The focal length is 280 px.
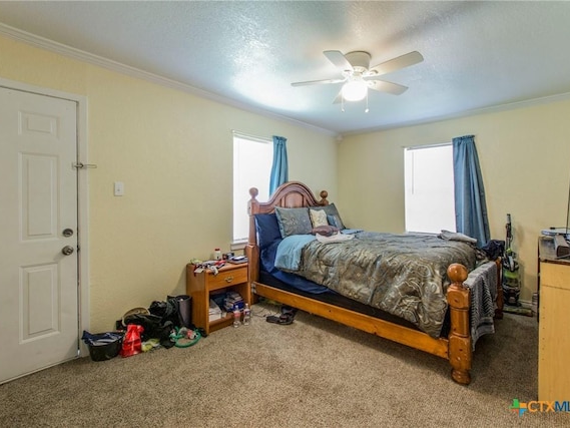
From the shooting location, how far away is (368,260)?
2505 millimetres

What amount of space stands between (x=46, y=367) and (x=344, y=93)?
10.5 feet

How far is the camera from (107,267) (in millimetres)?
2453

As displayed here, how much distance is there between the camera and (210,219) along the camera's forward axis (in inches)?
128

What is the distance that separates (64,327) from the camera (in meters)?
2.21

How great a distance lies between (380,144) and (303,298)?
9.91ft

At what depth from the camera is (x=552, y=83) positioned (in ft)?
9.78

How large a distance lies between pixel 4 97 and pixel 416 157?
4.72 metres

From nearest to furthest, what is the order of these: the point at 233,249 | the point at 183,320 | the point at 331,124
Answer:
1. the point at 183,320
2. the point at 233,249
3. the point at 331,124

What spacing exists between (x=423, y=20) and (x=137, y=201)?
270cm

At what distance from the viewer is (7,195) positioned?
1.96 meters

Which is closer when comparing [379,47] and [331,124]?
[379,47]

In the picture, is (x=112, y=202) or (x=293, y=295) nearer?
(x=112, y=202)

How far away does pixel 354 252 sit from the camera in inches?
105

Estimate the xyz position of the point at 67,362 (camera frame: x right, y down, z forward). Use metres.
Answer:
(-1.74, 1.18, 2.20)

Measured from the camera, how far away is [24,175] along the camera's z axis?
6.65 feet

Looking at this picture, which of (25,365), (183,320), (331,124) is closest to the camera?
(25,365)

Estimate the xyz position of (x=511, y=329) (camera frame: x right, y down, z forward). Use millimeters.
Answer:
(2215, 1130, 2882)

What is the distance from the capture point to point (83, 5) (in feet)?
5.65

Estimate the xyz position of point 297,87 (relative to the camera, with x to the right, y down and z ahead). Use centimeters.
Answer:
(12, -133, 300)

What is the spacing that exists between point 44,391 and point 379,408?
7.22 ft

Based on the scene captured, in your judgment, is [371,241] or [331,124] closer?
[371,241]

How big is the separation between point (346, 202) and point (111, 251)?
3.83 meters
